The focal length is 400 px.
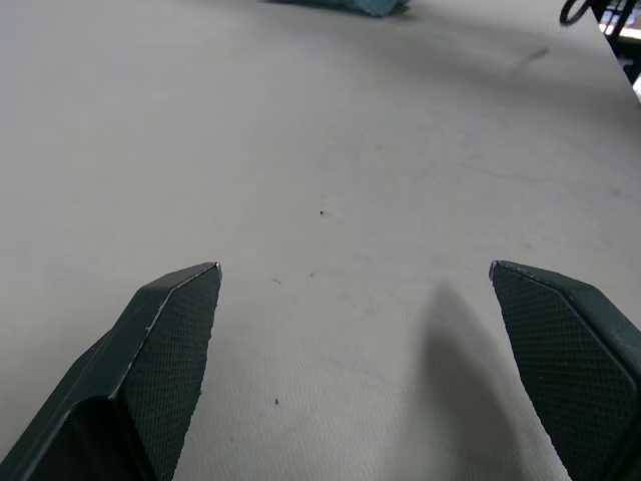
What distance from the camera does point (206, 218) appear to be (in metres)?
0.128

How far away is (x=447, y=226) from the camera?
0.438ft

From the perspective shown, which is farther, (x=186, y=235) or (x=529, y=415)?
(x=186, y=235)

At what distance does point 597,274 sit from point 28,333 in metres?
0.158

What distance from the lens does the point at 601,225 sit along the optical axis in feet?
0.463

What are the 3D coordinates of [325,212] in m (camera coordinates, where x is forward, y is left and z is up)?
(0.134, 0.000, 0.010)

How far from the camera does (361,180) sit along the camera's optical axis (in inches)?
5.89

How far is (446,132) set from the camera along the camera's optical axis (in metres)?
0.183

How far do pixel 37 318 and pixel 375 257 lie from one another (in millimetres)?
90

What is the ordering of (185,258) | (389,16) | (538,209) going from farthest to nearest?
1. (389,16)
2. (538,209)
3. (185,258)

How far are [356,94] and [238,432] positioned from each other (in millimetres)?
177

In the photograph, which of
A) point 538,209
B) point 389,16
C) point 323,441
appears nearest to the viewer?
point 323,441

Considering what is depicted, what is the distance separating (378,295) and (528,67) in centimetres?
23.5

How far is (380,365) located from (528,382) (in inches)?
1.27

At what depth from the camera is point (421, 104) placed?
0.670 feet

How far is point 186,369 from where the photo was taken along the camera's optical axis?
0.078 metres

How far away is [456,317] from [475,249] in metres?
0.030

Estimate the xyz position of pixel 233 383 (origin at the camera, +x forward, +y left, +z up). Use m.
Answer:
(0.088, 0.020, -0.032)

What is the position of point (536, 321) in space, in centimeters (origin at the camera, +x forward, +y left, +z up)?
(8.2, -4.4, -1.7)

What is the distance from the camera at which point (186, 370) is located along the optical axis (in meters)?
0.078

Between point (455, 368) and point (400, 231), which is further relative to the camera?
point (400, 231)

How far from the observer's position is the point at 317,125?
0.592ft

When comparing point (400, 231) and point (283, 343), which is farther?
point (400, 231)
